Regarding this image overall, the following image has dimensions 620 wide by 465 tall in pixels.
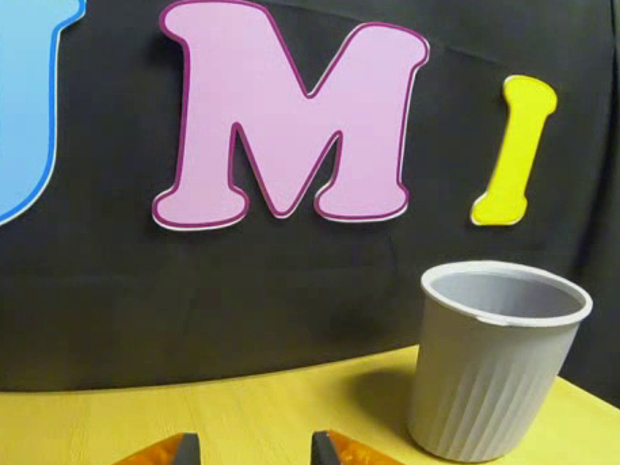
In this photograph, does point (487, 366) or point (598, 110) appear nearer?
point (487, 366)

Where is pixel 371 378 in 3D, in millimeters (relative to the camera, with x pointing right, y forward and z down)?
(106, 670, 269)

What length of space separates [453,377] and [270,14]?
0.518 m

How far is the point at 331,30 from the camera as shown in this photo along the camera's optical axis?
46.7cm

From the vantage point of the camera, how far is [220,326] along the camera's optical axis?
556mm

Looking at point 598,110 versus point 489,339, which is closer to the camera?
point 489,339

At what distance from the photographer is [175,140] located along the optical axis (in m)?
0.447

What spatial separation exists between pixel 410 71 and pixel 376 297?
1.208ft

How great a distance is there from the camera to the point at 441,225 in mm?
644

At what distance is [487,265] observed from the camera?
0.619 meters

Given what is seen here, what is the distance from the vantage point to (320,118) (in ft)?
1.651

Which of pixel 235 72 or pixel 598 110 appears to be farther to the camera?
pixel 598 110

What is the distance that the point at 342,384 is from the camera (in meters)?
0.650

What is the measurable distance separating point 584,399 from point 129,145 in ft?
2.842

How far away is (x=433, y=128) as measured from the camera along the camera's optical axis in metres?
0.575

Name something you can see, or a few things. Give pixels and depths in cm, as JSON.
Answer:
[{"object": "desktop", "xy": [244, 423], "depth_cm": 53.2}, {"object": "garbage bin", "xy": [494, 357], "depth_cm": 43.6}]

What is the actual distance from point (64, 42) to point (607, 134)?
100.2 cm

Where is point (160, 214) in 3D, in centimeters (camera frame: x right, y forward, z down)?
(-16.8, 47.1, -2.4)
